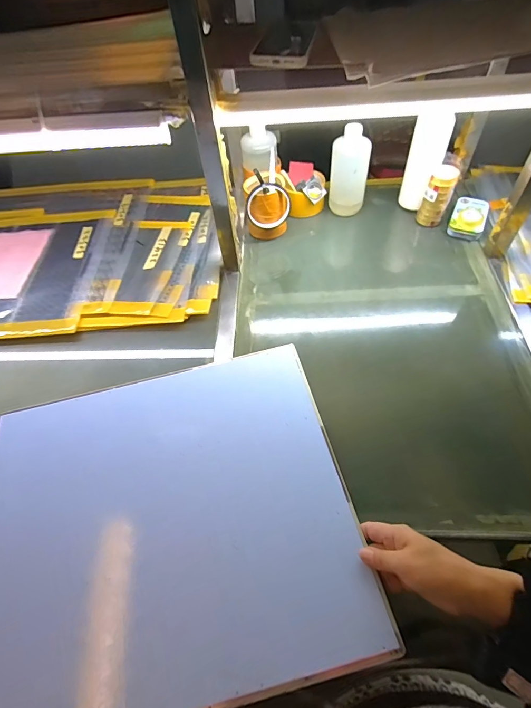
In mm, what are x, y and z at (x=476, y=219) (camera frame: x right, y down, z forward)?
(413, -264, 728)

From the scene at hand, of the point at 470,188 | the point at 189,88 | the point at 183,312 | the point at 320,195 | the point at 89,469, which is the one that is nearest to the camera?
the point at 189,88

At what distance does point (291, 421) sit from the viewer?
0.551 m

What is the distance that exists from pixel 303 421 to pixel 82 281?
0.509 m

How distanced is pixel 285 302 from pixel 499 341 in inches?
14.10

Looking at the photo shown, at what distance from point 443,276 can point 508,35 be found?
0.390 meters

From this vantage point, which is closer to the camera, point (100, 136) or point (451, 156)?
point (100, 136)

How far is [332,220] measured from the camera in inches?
32.78

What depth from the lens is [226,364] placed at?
24.25 inches

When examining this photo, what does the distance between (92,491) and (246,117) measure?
0.708m

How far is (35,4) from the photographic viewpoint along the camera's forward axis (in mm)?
1617

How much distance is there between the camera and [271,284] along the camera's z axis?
28.13 inches

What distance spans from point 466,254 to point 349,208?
0.838 ft

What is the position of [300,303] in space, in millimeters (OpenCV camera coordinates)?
(63, -92, 677)

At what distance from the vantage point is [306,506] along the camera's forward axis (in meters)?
0.494

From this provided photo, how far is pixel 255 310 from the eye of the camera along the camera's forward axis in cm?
68.1

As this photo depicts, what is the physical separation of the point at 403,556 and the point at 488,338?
39.0cm

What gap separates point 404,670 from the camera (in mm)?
409

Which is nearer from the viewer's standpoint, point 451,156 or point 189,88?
point 189,88

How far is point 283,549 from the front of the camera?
19.27 inches

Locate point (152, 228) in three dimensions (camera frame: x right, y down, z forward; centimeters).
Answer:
(-24.6, -27.3, 80.6)

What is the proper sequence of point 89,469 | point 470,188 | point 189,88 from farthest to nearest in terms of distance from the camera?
point 470,188 → point 89,469 → point 189,88
